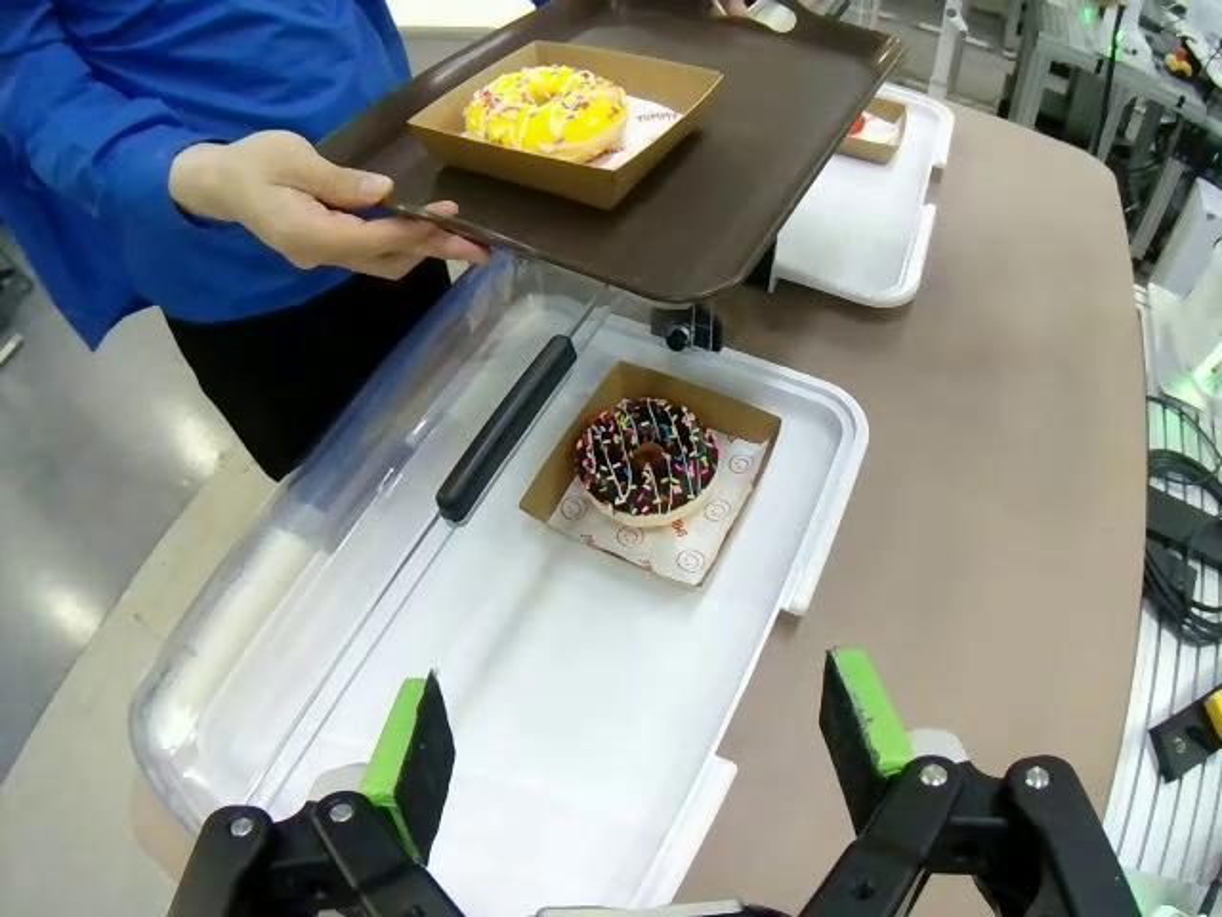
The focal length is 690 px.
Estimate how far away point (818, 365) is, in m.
0.538
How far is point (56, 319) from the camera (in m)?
2.094
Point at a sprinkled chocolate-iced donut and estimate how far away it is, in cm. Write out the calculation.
Location: (646, 457)
Edges: (594, 498), (699, 425)
Apparent size = √((699 - 594)² + (498 - 425)²) = 128 px
Actual size ≈ 8.6 cm
Distance from the camera = focal length · actual size / apparent size = 690 · 8.6 / 128 = 46.4 cm
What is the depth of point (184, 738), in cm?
23.2
